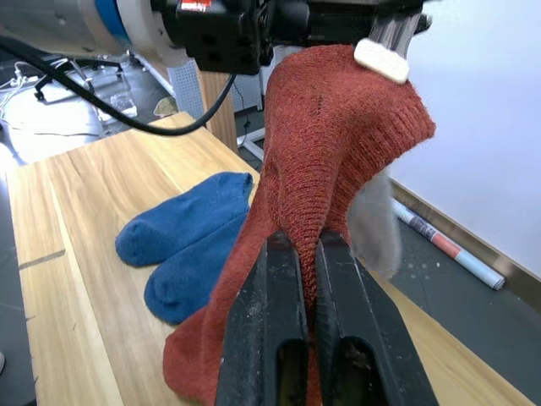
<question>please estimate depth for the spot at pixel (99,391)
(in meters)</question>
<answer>Approximately 0.253 meters.</answer>
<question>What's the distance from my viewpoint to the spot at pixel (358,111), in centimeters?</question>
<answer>10.2 centimeters, roughly.</answer>
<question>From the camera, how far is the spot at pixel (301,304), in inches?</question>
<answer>Around 2.6 inches.</answer>
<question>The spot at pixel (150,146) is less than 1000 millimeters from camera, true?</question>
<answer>yes</answer>
